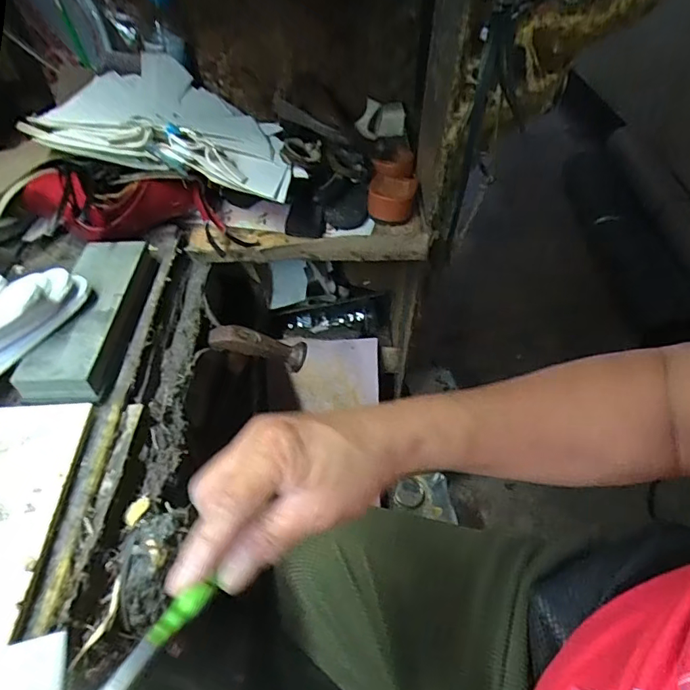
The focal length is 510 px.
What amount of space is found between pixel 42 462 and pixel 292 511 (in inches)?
8.32

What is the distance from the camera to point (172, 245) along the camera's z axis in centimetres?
56.2

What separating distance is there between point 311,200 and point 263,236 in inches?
2.80

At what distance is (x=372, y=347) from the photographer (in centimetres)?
78.5

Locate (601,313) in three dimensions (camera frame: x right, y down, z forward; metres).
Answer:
(0.739, -0.092, 1.468)

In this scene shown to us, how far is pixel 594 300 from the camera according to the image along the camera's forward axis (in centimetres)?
146.5

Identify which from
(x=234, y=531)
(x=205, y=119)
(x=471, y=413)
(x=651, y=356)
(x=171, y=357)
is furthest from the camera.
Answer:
(x=205, y=119)

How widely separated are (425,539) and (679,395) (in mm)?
276

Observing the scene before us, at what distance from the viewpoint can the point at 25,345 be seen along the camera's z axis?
1.323 feet

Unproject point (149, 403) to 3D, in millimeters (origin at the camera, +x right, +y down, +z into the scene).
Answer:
(-171, 51, 445)

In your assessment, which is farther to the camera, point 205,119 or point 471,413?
point 205,119

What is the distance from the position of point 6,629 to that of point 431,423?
27.6cm

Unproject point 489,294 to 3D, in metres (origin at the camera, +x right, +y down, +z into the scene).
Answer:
(0.410, -0.143, 1.448)

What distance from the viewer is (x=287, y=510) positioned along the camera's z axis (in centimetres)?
28.0

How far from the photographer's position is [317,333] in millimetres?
791

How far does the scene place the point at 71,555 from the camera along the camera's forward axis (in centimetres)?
33.7

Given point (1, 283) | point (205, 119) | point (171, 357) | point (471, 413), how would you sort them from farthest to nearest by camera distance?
point (205, 119) > point (171, 357) > point (1, 283) > point (471, 413)

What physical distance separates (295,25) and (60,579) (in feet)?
2.31

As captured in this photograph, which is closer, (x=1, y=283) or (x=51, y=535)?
(x=51, y=535)

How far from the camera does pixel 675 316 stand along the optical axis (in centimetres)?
143.4

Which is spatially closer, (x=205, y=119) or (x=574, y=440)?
(x=574, y=440)

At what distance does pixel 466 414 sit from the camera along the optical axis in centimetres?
32.7

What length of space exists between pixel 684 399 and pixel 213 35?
0.72 m
